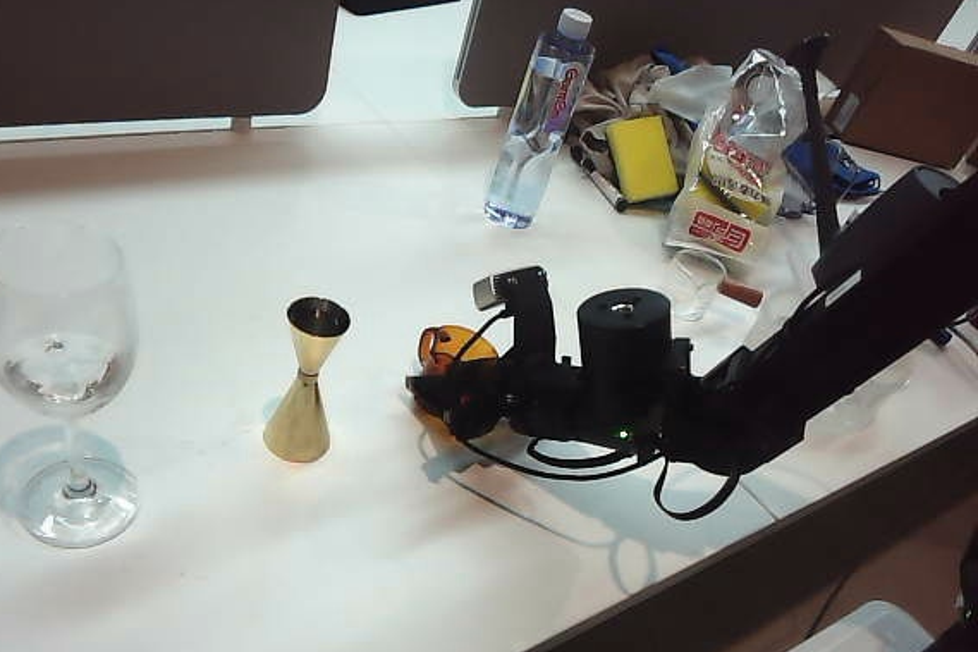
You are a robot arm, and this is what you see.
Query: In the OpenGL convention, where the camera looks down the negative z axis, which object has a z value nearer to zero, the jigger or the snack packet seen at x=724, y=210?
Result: The jigger.
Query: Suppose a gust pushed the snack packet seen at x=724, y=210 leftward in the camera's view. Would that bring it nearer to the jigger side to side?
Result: Yes.
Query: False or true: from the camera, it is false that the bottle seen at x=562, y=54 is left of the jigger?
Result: True.
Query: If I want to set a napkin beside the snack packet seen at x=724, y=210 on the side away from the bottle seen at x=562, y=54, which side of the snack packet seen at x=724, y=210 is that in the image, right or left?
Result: Right.
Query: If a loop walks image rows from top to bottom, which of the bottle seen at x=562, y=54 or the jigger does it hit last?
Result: The jigger.
